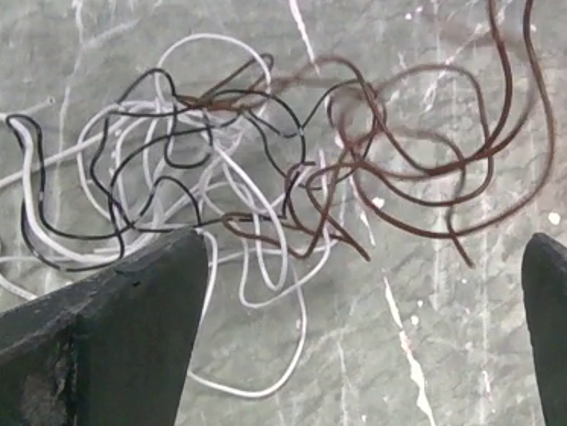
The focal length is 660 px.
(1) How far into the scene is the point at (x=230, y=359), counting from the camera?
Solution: 289 millimeters
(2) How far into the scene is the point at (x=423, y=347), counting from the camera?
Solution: 315 millimeters
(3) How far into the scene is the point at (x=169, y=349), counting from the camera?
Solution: 131 millimeters
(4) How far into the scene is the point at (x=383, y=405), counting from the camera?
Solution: 301 millimeters
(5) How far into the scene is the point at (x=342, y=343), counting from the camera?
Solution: 305 millimeters
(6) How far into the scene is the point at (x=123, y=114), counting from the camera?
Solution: 308 millimeters
